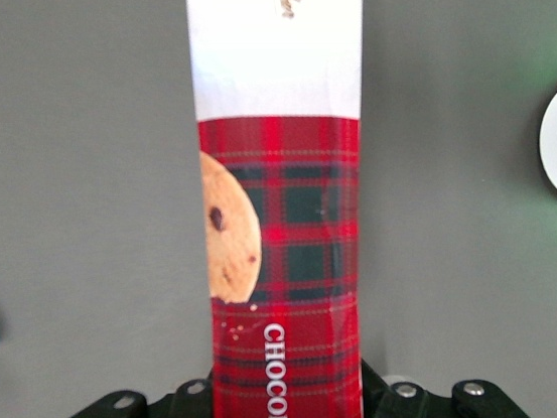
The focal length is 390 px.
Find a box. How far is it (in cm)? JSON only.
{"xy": [283, 227], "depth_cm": 8.7}
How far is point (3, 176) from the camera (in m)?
0.32
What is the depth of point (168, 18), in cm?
33.6
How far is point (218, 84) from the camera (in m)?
0.09
